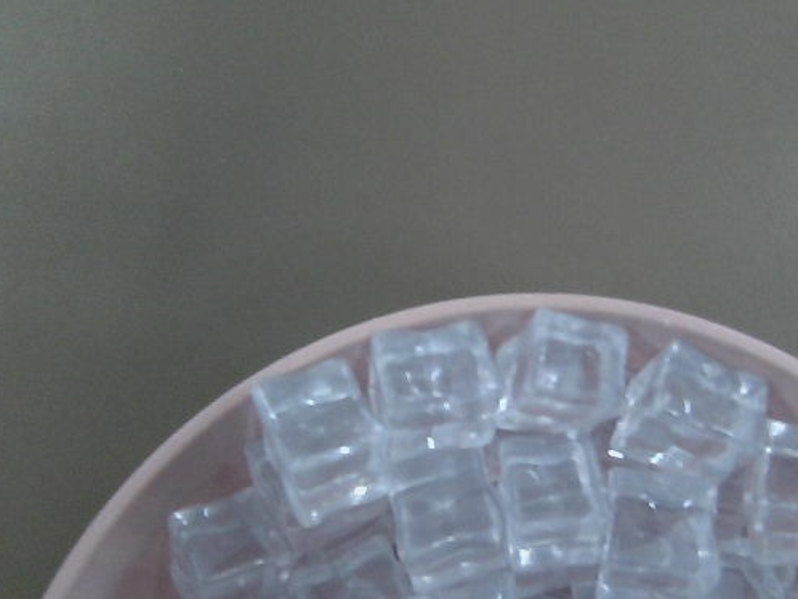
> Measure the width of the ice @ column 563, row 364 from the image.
around 2.6 centimeters
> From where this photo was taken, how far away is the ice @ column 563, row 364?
around 15.7 centimeters
